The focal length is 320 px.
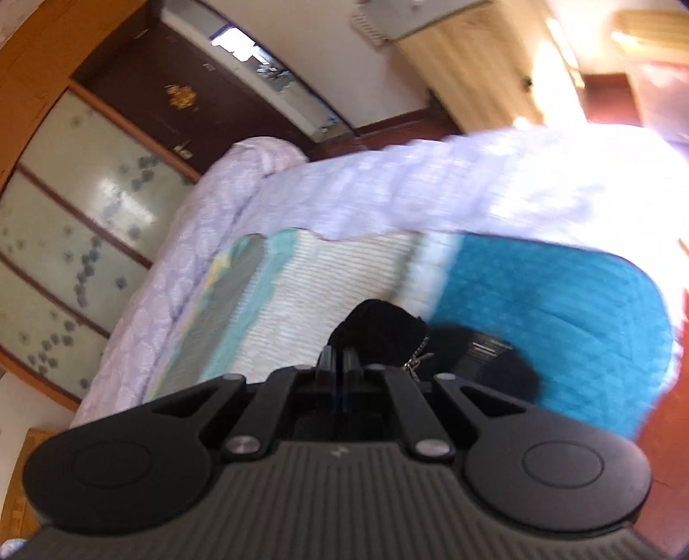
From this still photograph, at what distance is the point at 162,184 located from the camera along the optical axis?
2040 millimetres

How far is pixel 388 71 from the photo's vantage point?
1.42 m

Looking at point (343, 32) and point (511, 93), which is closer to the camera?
point (511, 93)

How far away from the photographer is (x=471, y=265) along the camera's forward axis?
0.828 feet

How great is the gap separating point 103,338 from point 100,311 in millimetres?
220

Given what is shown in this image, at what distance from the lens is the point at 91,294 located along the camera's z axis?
76.30 inches

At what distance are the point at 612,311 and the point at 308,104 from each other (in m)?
3.09

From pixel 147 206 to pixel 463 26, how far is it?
2.23m

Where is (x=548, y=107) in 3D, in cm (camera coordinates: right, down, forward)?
(63.5, -51.2, 71.5)

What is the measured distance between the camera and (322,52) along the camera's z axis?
1.53 m

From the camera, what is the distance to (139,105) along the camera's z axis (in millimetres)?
1900

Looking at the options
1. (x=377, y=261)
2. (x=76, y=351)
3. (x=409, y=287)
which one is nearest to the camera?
(x=409, y=287)

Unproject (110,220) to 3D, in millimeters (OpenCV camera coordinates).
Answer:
(-1659, -417, 1913)

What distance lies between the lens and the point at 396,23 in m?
0.74

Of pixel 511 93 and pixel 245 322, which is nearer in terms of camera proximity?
pixel 245 322

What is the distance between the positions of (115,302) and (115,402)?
1361 millimetres

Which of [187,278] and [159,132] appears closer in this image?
[187,278]

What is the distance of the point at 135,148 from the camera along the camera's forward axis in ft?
6.13

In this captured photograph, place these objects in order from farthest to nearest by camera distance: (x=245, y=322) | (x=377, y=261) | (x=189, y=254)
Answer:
(x=189, y=254) → (x=245, y=322) → (x=377, y=261)

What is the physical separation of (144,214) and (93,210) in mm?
419

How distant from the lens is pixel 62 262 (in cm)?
177.2

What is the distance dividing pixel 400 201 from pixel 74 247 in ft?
8.14

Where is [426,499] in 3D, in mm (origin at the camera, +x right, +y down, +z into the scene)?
(15, 36, 42)
